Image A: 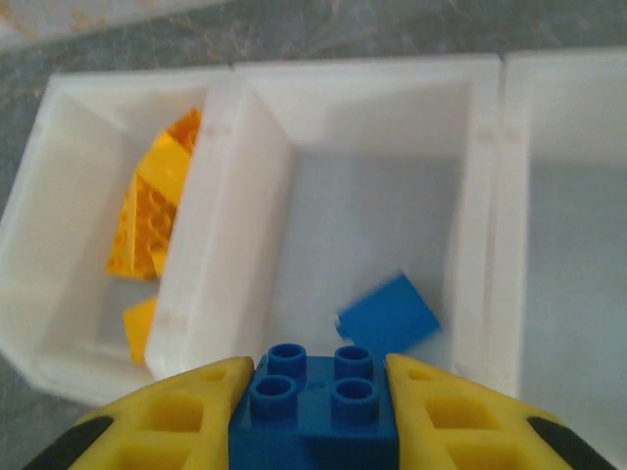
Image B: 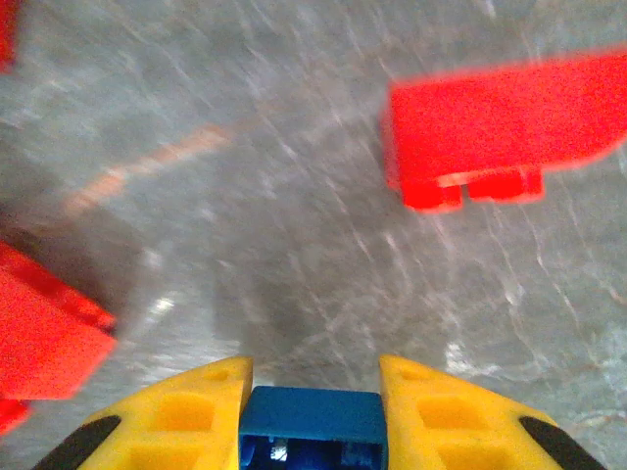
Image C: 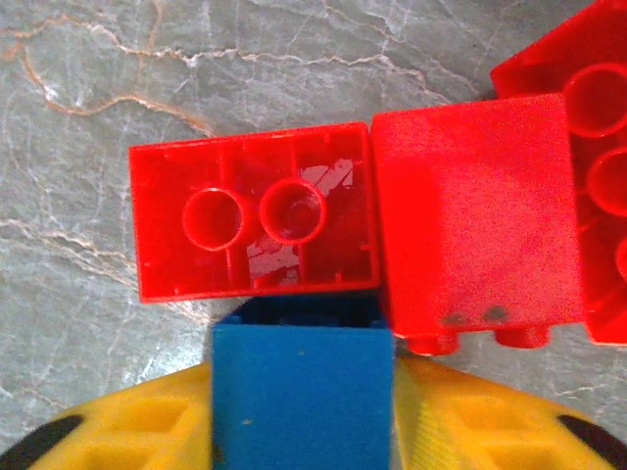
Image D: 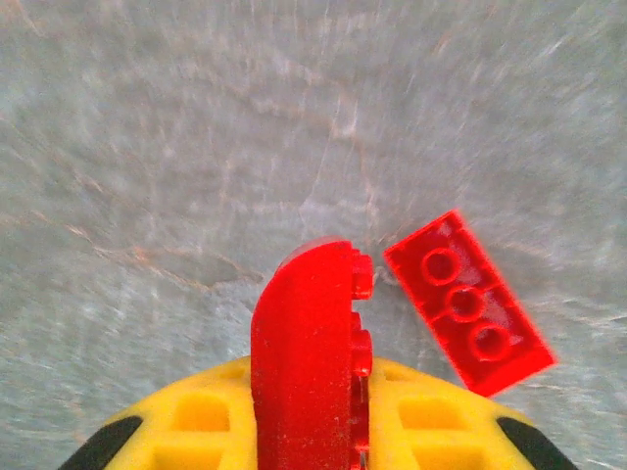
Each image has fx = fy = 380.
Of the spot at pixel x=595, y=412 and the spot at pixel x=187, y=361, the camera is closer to the spot at pixel x=595, y=412.
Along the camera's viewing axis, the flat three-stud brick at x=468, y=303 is fourteen centimetres out.
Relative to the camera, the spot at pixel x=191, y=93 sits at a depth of twenty centimetres.
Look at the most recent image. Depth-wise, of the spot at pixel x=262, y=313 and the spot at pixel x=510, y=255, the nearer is the spot at pixel x=262, y=313.
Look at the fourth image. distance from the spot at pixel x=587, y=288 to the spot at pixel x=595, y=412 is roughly five centimetres
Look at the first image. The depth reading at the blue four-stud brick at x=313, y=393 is eight centimetres.
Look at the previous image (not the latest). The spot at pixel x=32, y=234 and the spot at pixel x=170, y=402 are seven centimetres apart.
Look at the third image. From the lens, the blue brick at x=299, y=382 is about seven centimetres away.
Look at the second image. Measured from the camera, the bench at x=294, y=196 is eleven centimetres away.
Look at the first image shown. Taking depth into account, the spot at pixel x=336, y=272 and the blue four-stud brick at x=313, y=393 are fifteen centimetres apart.
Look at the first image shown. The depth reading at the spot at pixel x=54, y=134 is twenty-two centimetres.
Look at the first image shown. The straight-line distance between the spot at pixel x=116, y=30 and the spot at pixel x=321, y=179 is twenty-five centimetres.
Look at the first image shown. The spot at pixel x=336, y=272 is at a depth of twenty-three centimetres.
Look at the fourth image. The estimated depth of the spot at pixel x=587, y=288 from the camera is fifteen centimetres.
